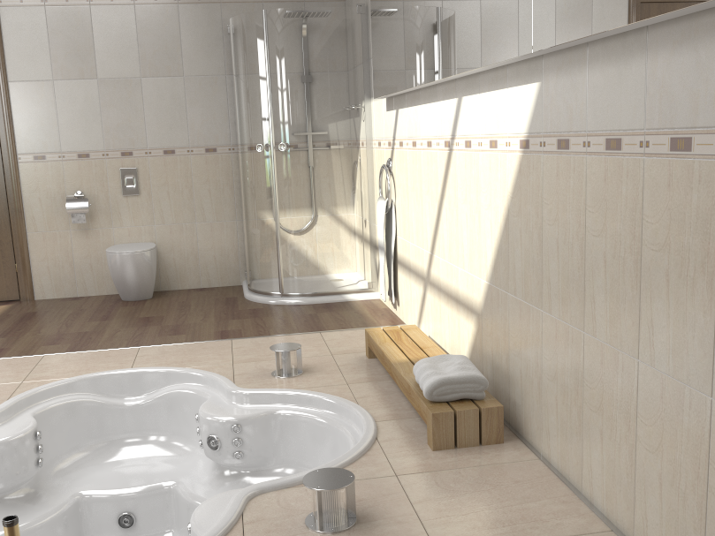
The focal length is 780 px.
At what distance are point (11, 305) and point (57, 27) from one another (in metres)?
2.00

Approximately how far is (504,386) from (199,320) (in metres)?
2.50

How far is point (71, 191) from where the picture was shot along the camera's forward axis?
18.8 feet

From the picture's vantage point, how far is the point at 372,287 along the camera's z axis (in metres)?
5.33

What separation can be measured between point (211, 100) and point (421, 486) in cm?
408

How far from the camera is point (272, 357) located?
399 centimetres

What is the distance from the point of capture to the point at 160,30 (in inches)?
224

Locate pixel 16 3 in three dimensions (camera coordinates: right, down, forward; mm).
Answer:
(-2361, -1833, 5489)

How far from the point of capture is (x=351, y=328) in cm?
450

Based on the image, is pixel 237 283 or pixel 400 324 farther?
pixel 237 283

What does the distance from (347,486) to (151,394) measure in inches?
73.3

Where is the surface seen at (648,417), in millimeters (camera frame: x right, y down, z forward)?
(719, 370, 1927)

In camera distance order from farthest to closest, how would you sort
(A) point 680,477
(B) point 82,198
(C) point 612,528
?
(B) point 82,198, (C) point 612,528, (A) point 680,477

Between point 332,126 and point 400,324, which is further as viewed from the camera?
point 332,126

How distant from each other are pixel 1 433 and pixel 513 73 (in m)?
2.45

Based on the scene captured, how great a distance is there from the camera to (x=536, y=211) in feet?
8.36

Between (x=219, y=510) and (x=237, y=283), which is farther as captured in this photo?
(x=237, y=283)

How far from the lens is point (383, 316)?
15.7 ft

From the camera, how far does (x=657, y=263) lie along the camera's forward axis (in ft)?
6.05

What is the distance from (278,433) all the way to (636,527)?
1703 millimetres

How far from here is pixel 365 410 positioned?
3092 millimetres

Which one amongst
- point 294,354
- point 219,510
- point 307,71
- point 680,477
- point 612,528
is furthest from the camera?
point 307,71

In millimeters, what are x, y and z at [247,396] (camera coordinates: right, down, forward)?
(-476, 561, 3392)
